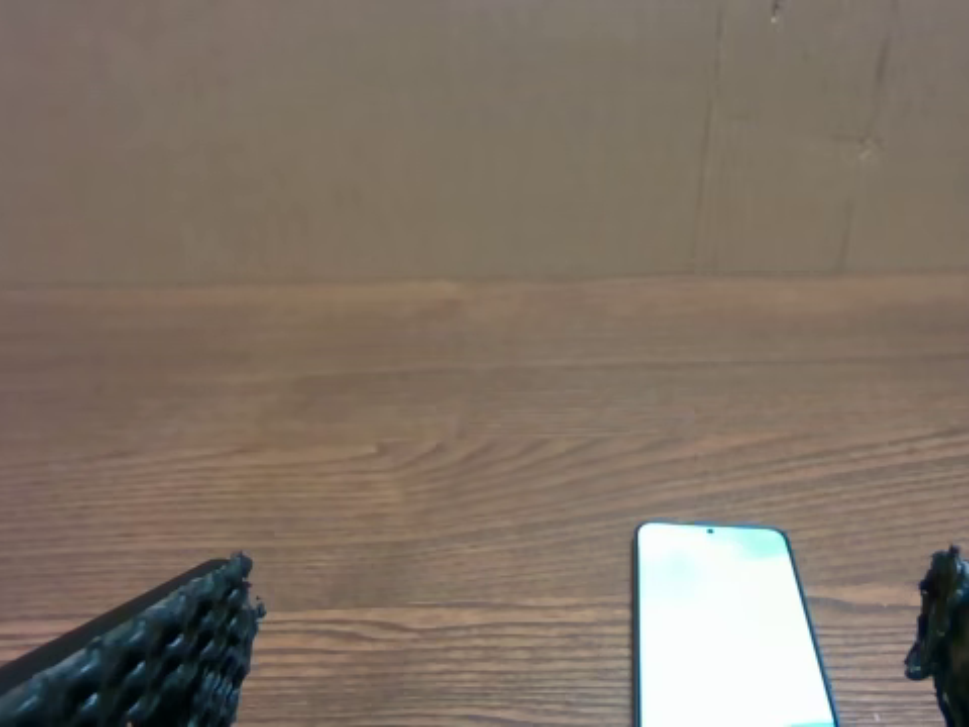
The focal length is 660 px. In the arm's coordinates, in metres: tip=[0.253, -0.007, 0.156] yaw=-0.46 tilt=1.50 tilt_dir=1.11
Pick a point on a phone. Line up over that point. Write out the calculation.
Phone: at (729, 669)
Where the gripper would land: below the image
Gap right in the image ≈ 0.070 m
Gap up in the image ≈ 0.102 m
Image right, in the arm's axes = (cos(yaw), sin(yaw)) = (cos(-0.46), sin(-0.46)) = (0.896, -0.444)
Image up, in the arm's axes = (-sin(yaw), cos(yaw)) = (0.444, 0.896)
Move = gap right × image right + gap up × image up = 0.070 × (0.896, -0.444) + 0.102 × (0.444, 0.896) = (0.108, 0.060) m
Goal = tip + move = (0.253, -0.007) + (0.108, 0.060) = (0.361, 0.053) m
Distance to move = √(0.108² + 0.060²) = 0.124 m
Lined up before moving (within 0.02 m)? 0.124 ≥ 0.02, so no
